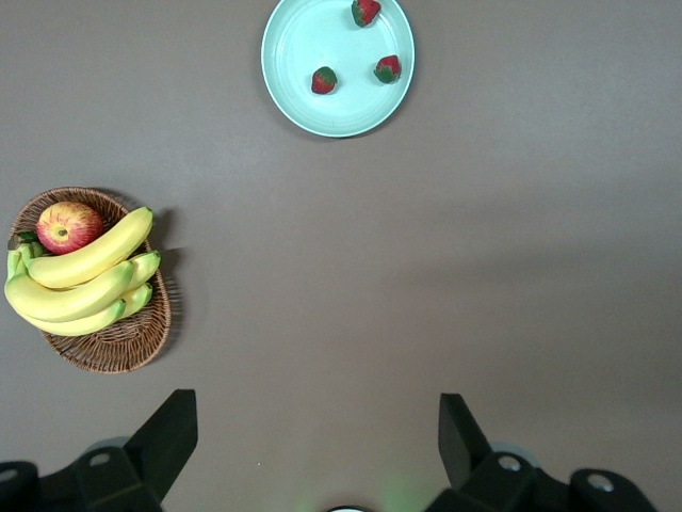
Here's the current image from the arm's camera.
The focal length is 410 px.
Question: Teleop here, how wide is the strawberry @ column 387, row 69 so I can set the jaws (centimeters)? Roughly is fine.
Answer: approx. 3 centimeters

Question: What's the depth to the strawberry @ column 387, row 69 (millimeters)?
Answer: approx. 527 millimeters

